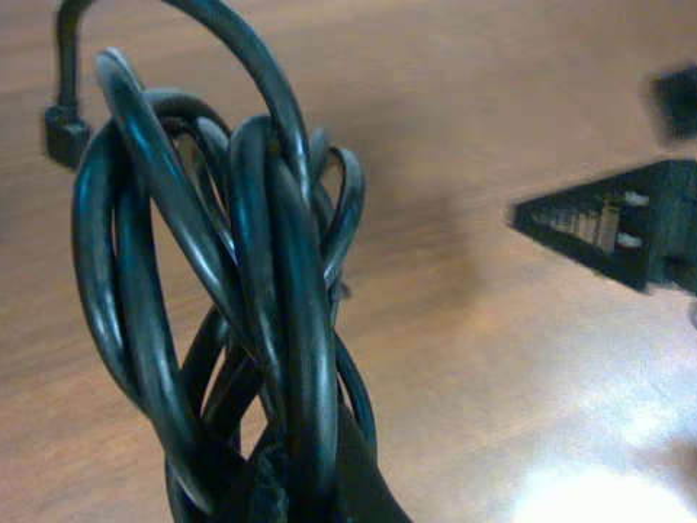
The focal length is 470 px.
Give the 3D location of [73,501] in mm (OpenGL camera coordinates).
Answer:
(-202, -177, -333)

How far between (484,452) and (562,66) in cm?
42.0

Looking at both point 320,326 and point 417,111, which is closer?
point 320,326

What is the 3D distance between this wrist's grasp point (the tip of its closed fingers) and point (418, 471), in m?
0.321

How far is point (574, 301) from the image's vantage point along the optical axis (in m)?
0.447

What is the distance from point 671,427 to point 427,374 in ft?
0.731

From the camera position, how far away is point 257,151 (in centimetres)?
8.6

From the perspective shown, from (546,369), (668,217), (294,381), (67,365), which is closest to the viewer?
(294,381)

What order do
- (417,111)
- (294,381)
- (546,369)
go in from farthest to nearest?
(417,111), (546,369), (294,381)

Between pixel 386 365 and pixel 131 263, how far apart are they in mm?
341

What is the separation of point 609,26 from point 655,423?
441 millimetres

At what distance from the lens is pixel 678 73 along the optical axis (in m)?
0.277

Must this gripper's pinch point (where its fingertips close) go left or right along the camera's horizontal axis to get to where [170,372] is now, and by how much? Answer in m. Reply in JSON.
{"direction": "left", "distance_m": 0.025}

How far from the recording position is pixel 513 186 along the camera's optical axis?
1.559 feet

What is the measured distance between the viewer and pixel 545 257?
45.6cm

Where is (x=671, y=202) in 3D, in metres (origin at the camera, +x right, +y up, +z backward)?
(0.157, 0.029, -0.235)

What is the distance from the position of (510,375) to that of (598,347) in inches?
3.60

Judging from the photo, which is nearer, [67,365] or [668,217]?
[668,217]

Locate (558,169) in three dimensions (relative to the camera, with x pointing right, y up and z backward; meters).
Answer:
(0.213, 0.094, -0.490)

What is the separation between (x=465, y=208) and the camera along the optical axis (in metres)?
0.459

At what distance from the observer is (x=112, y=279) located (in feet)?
0.261

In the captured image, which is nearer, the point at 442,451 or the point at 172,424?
the point at 172,424

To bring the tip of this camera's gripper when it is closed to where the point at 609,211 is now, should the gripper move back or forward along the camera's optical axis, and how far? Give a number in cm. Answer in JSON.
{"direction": "forward", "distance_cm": 16.6}

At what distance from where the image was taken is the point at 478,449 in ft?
1.286

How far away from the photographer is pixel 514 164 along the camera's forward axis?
0.483 meters

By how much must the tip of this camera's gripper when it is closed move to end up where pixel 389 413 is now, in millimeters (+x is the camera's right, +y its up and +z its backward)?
(39, -91, -295)

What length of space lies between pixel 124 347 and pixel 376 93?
45.0cm
